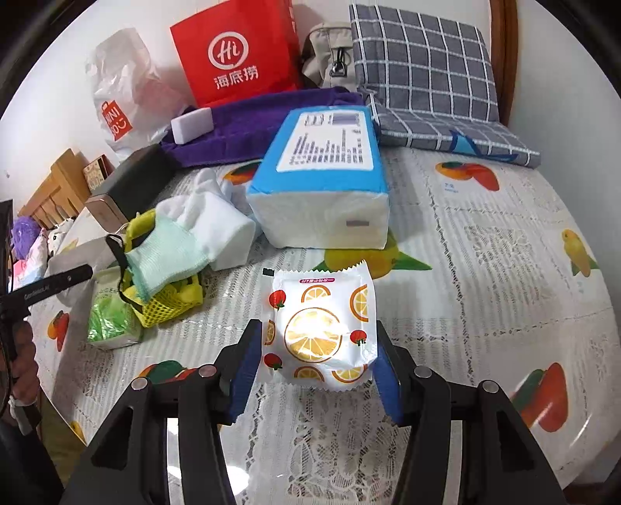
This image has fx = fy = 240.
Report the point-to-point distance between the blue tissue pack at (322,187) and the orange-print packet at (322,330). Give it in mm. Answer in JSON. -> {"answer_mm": 81}
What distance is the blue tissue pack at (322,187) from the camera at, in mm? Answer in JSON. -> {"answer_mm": 135}
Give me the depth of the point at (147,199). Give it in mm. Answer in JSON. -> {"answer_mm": 258}
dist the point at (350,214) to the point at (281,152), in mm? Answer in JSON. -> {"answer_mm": 72}
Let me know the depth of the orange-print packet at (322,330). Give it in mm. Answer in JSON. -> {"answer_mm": 104}
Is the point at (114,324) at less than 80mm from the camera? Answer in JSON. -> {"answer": false}
